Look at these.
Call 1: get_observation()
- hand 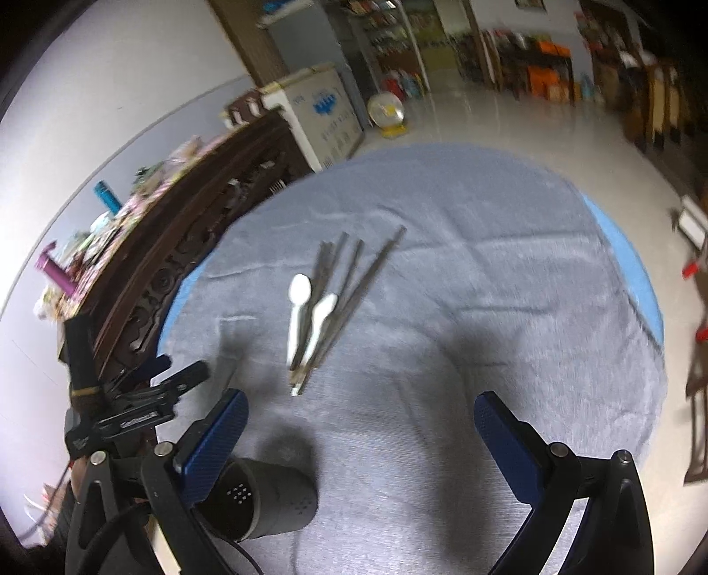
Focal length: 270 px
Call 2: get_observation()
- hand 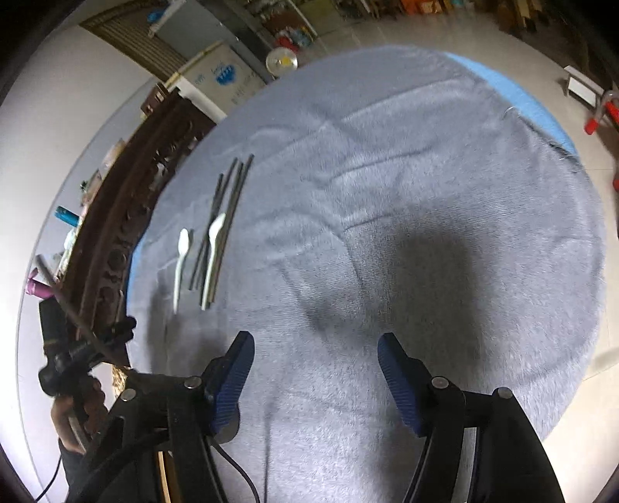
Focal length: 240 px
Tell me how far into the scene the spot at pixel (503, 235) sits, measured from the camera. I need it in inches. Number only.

5.2

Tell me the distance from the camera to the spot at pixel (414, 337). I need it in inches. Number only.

5.8

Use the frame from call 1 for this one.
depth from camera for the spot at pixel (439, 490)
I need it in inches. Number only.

7.4

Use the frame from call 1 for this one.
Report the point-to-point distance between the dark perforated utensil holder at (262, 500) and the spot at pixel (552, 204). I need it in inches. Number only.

19.7

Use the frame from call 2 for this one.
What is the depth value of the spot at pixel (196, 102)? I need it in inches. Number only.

47.1

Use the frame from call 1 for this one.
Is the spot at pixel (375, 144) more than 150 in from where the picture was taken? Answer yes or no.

no

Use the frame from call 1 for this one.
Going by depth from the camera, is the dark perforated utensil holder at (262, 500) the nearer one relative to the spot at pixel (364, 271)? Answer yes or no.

yes

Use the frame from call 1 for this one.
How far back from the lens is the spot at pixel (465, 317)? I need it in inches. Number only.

10.7

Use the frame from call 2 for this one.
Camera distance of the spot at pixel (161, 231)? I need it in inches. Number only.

17.4

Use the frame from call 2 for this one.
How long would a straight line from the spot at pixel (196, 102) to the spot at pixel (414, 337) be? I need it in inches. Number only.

72.9

